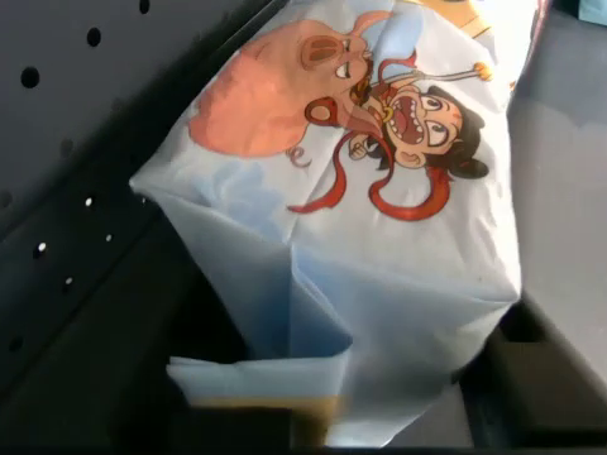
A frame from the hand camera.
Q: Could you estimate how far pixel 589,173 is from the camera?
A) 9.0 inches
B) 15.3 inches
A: A
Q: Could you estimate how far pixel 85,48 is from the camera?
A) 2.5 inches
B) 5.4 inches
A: B
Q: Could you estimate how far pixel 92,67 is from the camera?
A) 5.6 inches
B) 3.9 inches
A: A
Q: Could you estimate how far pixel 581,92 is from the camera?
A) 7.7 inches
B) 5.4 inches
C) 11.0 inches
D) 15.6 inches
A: C
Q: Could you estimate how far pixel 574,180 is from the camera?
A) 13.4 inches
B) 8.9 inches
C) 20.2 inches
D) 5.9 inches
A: B
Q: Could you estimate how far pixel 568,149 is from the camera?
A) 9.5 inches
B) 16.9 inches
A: A
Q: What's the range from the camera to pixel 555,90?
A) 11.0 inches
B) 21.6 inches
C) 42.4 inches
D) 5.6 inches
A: A
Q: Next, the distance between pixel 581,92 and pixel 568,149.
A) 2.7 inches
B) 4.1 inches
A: A
